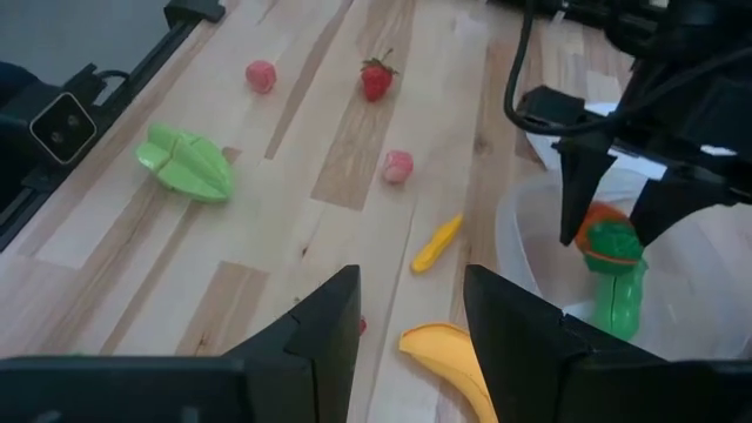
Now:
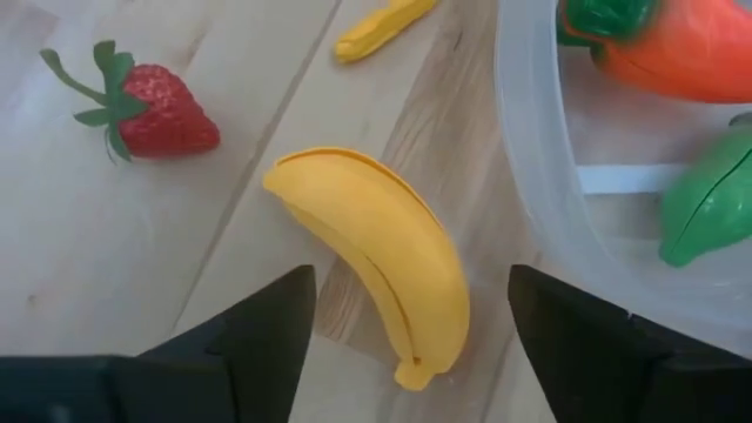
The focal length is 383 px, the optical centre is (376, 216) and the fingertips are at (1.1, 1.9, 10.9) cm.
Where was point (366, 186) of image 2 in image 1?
[455, 340]
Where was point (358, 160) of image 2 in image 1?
[448, 327]
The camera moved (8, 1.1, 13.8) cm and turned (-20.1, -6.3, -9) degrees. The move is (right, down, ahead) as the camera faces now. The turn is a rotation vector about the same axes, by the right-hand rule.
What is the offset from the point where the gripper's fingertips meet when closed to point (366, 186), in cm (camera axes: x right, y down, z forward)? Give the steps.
Same point in image 1: (455, 340)
Lens distortion: small
With the camera's turn undone = (455, 340) rotated by (20.1, 6.3, 9) degrees = (485, 217)
Shift in x = 485 − 366 = 119 px
Pixels from centre = 485 − 376 = 109 px
Depth = (focal length × move right − pixels from centre × move ahead) / shift = (383 × 8 − 109 × 13.8) / 119 = (3064 − 1504.2) / 119 = 1559.8 / 119 = 13.1 cm
Right of the camera = (x − centre x) × depth / focal length = (366 − 376) × 13.1 / 383 = -0.3 cm
Down from the camera = (y − centre y) × depth / focal length = (186 − 216) × 13.1 / 383 = -1.0 cm
From the fingertips = (right, down, depth) − fingertips = (-0.3, -1.0, 13.1) − (1.1, 1.9, 10.9) = (-1.4, -2.9, 2.2) cm
Would the fingertips close on that exact spot? no
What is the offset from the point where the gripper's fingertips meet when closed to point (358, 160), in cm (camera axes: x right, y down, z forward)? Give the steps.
Same point in image 1: (448, 327)
Lens distortion: small
With the camera's turn undone = (448, 327) rotated by (20.1, 6.3, 9) degrees = (481, 204)
Shift in x = 481 − 358 = 123 px
Pixels from centre = 481 − 376 = 105 px
Depth = (focal length × move right − pixels from centre × move ahead) / shift = (383 × 8 − 105 × 13.8) / 123 = (3064 − 1449) / 123 = 1615 / 123 = 13.1 cm
Right of the camera = (x − centre x) × depth / focal length = (358 − 376) × 13.1 / 383 = -0.6 cm
Down from the camera = (y − centre y) × depth / focal length = (160 − 216) × 13.1 / 383 = -1.9 cm
From the fingertips = (right, down, depth) − fingertips = (-0.6, -1.9, 13.1) − (1.1, 1.9, 10.9) = (-1.7, -3.8, 2.2) cm
Would the fingertips close on that exact spot? no
